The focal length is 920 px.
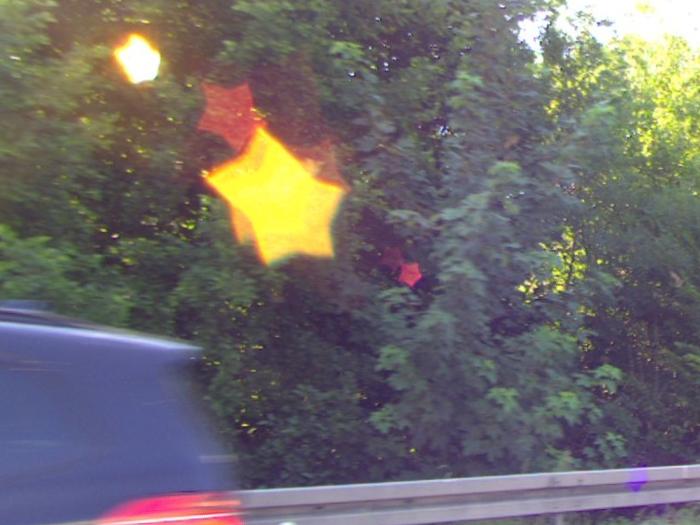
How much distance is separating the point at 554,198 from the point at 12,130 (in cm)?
455

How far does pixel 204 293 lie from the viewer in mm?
8375

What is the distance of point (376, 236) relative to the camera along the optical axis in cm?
1148

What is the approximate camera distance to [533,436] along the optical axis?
9492mm

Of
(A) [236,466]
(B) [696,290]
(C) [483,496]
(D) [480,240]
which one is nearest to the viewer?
(A) [236,466]

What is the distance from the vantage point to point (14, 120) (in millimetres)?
7909

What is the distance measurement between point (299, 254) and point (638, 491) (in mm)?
3867

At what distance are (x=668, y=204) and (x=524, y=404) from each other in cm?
352

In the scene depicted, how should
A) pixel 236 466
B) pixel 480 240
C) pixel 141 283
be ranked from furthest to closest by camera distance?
pixel 141 283
pixel 480 240
pixel 236 466

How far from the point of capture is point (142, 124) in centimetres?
1005

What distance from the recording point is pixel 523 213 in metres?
8.24

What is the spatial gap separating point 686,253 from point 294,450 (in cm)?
915

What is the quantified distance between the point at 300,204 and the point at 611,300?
4.12 m

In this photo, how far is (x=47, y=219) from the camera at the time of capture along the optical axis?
28.1ft

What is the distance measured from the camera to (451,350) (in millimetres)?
8244

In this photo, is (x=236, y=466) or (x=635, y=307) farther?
(x=635, y=307)

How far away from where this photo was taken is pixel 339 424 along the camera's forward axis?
310 centimetres

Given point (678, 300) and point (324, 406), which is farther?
point (678, 300)

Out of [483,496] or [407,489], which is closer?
[407,489]

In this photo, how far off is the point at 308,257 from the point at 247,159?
1.12 m

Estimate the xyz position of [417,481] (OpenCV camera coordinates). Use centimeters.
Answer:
(23, 75, 323)

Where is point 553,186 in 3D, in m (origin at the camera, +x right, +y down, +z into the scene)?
(1.81, -0.66, 8.14)

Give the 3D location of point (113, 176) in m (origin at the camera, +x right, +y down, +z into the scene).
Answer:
(-2.26, -0.78, 9.79)
